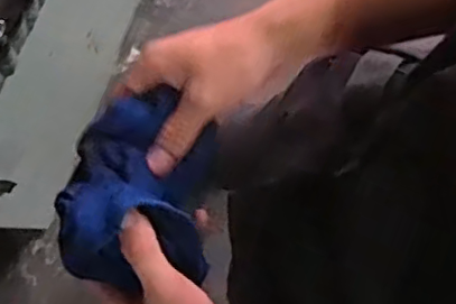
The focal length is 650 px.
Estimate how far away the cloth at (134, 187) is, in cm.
41.8
